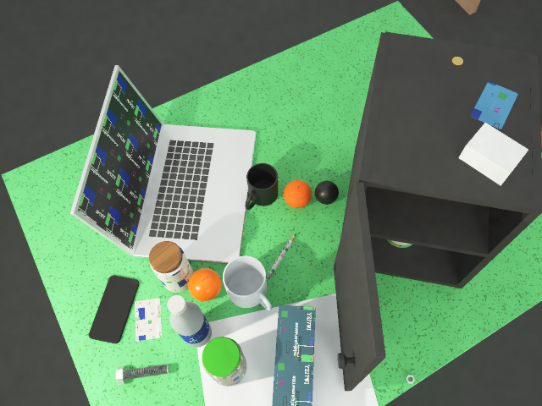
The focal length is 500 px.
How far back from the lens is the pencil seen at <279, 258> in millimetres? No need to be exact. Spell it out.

one thousand one hundred thirty-four millimetres

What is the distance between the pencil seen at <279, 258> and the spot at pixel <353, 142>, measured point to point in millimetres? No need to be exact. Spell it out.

three hundred sixty-seven millimetres

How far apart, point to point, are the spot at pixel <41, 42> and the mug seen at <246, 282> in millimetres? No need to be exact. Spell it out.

two thousand ninety-five millimetres

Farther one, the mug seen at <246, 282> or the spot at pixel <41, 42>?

the spot at pixel <41, 42>

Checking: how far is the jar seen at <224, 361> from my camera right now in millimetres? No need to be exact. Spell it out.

nine hundred sixteen millimetres

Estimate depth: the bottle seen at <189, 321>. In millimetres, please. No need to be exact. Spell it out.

nine hundred eighteen millimetres

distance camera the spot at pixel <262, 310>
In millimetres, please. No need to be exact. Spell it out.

one thousand ninety-one millimetres

